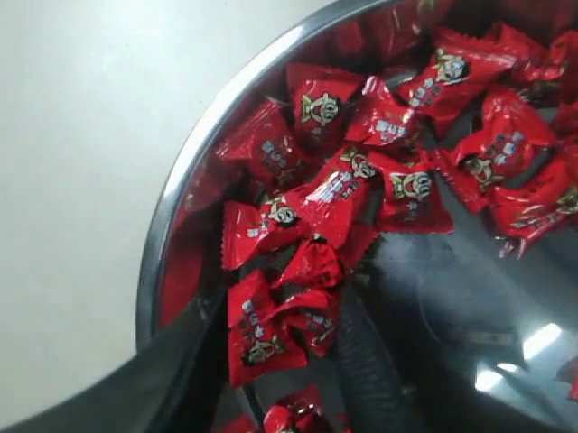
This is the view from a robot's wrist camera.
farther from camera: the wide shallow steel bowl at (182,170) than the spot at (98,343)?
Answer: no
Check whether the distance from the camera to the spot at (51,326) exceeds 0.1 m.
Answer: yes
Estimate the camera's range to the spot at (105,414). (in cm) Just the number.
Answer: 6.2
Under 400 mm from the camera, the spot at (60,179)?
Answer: yes
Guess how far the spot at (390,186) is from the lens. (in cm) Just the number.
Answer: 16.1
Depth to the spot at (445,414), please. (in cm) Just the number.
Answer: 6.4
